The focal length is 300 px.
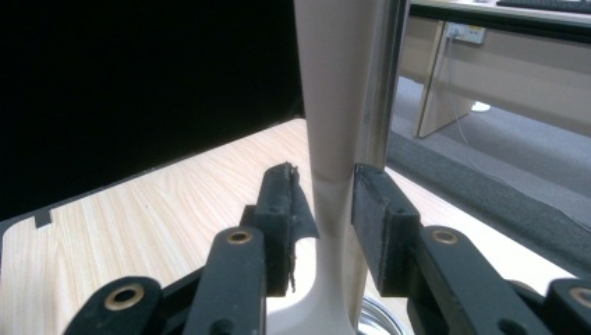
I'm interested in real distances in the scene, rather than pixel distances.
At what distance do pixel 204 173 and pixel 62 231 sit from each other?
0.778ft

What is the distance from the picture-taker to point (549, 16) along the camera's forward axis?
92.7 cm

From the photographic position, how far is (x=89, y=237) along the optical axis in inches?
18.05

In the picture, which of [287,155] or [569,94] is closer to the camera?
[287,155]

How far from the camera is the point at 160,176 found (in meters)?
0.578

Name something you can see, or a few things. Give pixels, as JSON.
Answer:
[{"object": "beige slotted spatula", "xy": [333, 140]}]

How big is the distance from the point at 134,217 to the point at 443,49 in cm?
176.5

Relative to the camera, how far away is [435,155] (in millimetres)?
1894

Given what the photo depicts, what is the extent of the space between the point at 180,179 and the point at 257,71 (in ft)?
0.891

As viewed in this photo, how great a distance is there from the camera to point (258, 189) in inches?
21.35

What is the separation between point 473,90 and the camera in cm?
165.2

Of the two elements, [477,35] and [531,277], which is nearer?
[531,277]

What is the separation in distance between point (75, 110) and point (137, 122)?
9.5 centimetres

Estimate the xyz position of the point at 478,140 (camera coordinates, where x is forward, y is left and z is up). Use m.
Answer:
(2.017, -1.230, 0.180)

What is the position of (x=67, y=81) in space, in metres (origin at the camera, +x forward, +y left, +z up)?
(0.480, 0.363, 0.137)

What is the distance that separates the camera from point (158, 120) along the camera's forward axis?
0.585 m

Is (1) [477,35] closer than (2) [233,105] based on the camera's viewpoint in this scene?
No

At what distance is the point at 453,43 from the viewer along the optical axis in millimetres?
1629
